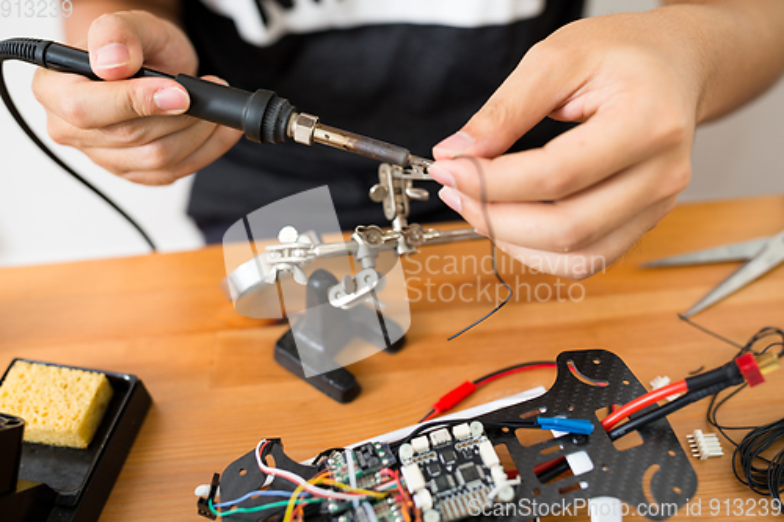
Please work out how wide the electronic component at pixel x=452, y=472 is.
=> approximately 4.2 cm
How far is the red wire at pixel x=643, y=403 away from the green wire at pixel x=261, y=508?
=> approximately 19.0 cm
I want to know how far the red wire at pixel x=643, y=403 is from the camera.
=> approximately 30.5 cm
